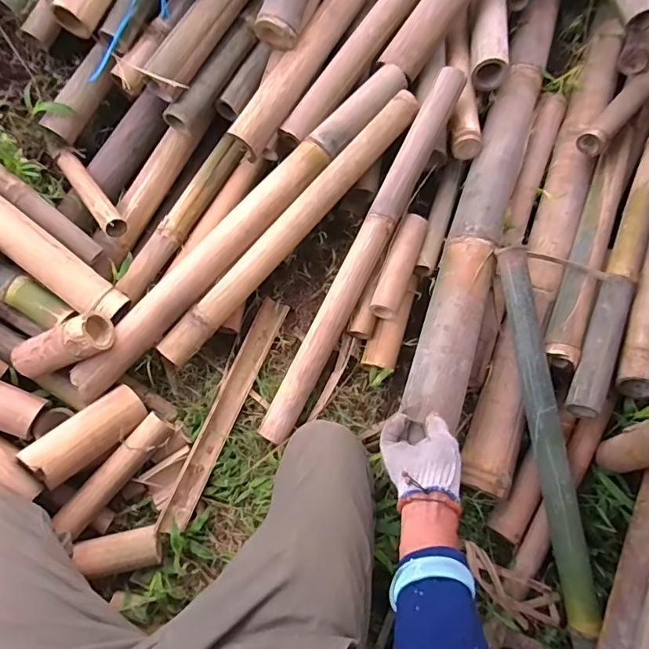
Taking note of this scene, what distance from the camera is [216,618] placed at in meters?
0.532

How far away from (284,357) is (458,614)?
0.515 m

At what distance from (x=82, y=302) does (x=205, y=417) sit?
0.888 feet

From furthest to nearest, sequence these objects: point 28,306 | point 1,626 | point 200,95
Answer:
point 200,95, point 28,306, point 1,626

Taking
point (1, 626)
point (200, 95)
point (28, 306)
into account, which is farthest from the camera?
point (200, 95)

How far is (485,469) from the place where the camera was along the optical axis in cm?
75.4

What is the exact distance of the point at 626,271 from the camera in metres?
0.807

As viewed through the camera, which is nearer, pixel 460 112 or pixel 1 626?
pixel 1 626

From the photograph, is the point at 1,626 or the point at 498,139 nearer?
the point at 1,626

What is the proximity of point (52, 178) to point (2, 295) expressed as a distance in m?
0.231

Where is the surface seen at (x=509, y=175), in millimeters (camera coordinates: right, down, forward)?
(347, -280, 901)

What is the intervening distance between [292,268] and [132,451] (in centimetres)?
42.5

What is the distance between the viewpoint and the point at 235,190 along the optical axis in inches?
37.12

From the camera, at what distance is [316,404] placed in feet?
2.787

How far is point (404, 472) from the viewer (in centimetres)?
58.1

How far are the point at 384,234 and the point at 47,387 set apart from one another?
61.6cm

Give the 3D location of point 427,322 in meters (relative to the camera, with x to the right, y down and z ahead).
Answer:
(0.166, -0.003, 0.776)

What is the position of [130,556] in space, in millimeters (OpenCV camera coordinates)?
(-300, 359, 744)

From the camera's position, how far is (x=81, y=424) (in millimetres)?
726

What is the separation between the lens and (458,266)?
2.606ft

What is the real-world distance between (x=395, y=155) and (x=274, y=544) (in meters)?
0.671

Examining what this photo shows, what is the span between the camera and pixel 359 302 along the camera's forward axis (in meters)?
0.850

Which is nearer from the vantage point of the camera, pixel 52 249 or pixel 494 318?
pixel 52 249
